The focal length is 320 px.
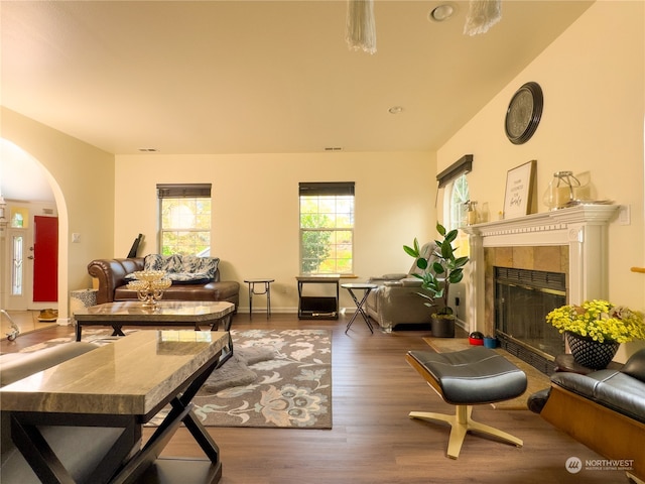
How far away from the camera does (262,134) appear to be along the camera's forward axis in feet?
14.7

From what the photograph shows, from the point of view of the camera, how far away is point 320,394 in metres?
2.26

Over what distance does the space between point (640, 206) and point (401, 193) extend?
3592mm

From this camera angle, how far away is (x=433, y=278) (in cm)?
381

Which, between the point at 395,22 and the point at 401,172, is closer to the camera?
the point at 395,22

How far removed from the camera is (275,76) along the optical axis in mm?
2934

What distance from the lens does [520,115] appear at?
292 cm

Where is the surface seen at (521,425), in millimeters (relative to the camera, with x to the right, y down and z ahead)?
(1172, 1077, 1889)

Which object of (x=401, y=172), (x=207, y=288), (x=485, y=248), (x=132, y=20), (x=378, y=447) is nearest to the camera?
(x=378, y=447)

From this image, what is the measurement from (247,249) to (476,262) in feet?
11.5

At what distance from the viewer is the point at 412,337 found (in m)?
3.81

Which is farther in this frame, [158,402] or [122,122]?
[122,122]

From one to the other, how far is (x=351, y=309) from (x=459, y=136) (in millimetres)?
3010

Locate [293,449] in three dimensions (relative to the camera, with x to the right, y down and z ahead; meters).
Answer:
(-0.15, 1.07, 1.66)

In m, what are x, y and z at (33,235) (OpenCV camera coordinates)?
(-5.05, -0.11, 5.61)

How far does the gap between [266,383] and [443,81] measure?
3.09m

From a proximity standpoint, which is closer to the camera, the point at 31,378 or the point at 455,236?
the point at 31,378

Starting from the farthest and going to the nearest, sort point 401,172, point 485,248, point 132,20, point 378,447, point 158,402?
point 401,172 → point 485,248 → point 132,20 → point 378,447 → point 158,402

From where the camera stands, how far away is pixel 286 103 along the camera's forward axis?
3.49 m

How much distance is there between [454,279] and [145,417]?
356cm

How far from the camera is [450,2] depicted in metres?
2.03

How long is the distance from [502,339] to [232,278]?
3.99 m

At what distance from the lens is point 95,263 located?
4406 millimetres
